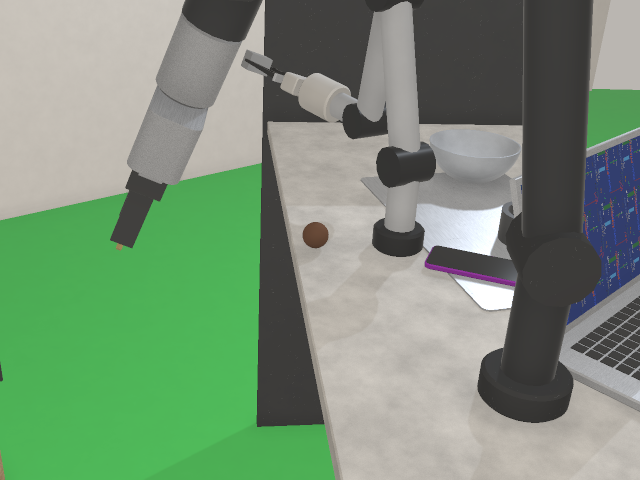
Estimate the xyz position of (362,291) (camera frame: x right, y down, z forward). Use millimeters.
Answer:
(58, 70, 1027)

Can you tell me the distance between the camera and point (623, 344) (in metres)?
0.92

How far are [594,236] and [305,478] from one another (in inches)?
47.33

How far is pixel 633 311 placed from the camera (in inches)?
38.96

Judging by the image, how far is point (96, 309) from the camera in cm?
261.9

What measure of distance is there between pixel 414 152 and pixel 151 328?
1.67 meters

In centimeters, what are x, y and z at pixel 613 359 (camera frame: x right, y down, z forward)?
(34.5, 14.1, 88.4)

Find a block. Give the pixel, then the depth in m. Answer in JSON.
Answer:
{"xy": [257, 60], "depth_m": 1.428}

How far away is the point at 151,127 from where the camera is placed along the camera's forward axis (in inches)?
24.63

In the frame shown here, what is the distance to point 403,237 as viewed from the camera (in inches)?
43.83

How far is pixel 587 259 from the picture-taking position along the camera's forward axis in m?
0.71

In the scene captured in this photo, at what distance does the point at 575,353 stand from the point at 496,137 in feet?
2.24

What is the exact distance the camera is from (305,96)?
1327mm

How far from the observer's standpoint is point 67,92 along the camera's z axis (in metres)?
3.22

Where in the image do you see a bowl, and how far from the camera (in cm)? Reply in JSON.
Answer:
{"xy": [475, 148], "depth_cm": 150.4}

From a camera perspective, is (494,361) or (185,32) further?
(494,361)

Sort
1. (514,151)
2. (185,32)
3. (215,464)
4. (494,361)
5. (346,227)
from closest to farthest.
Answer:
(185,32) < (494,361) < (346,227) < (514,151) < (215,464)

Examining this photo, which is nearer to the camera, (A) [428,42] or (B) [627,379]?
(B) [627,379]

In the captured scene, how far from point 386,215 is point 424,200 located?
0.22m
